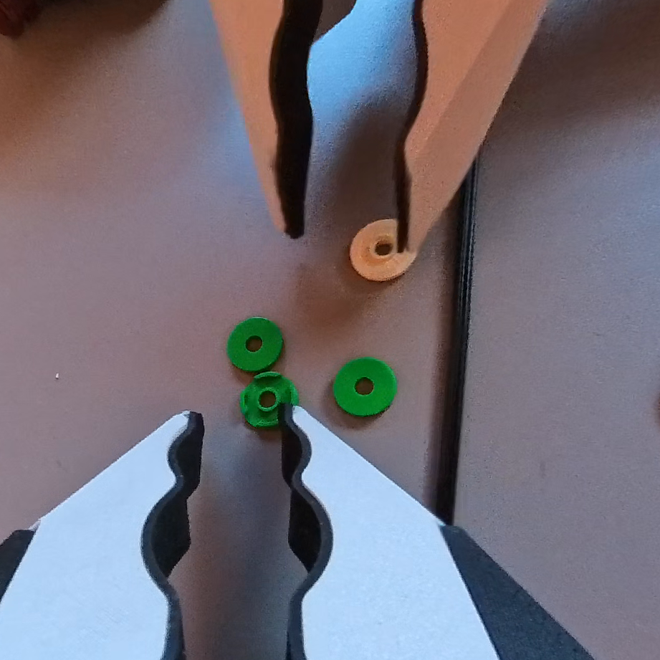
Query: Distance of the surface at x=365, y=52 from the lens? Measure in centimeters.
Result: About 20.1 cm
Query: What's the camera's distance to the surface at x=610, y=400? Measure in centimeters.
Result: About 14.7 cm
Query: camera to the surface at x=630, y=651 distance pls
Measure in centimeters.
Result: About 12.2 cm
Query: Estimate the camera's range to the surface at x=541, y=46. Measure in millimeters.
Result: About 191 mm
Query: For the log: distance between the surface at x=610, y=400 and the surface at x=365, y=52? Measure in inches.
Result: About 4.9 in
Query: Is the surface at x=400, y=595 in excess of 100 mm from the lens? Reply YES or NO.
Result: NO
